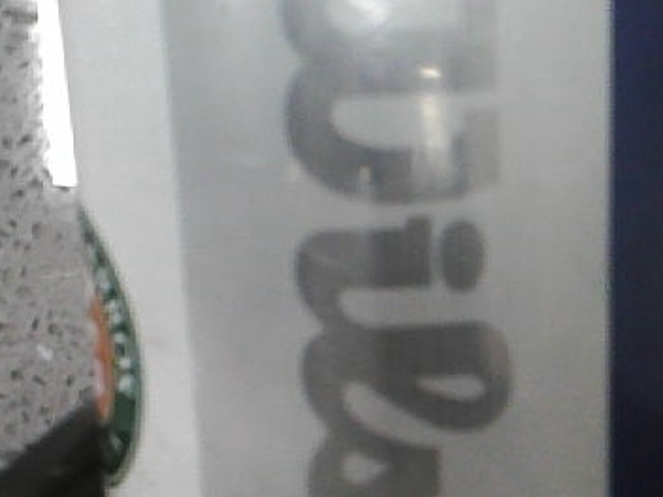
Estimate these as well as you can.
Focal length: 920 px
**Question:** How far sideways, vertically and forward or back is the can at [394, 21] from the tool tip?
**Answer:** Left: 0.2 centimeters; up: 5.9 centimeters; back: 2.5 centimeters

